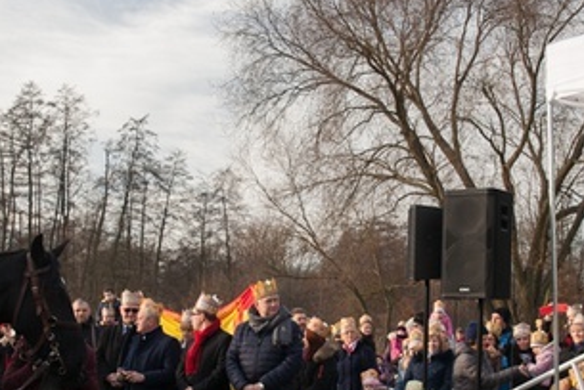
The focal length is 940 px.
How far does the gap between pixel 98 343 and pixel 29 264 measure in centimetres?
534

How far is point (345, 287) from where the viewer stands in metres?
27.6

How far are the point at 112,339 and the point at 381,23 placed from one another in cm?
1536

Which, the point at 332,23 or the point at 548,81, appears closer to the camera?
the point at 548,81

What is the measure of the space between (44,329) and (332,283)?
23.7 meters

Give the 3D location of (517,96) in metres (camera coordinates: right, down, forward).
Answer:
(5.70, -2.47, 23.86)

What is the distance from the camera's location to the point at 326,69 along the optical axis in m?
24.5

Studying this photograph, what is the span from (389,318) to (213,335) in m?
18.3

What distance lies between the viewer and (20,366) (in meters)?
6.00

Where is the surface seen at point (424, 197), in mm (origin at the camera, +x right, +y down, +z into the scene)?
(3469, 87, 24654)

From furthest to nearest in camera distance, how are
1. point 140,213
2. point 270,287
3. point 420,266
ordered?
point 140,213
point 270,287
point 420,266

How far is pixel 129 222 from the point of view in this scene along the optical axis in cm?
4189

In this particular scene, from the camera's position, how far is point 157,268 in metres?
42.9

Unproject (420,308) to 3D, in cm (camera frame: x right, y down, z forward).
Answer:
(425, 377, 3085)

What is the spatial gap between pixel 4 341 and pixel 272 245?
23.4m

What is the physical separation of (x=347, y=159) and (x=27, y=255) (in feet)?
61.5

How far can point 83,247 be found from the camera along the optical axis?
130 feet

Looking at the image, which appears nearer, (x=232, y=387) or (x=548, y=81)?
(x=548, y=81)

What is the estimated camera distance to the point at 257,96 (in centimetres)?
2505

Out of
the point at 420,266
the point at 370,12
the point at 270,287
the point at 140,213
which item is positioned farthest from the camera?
the point at 140,213

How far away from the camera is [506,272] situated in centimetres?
664

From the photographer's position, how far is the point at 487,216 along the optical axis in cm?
668
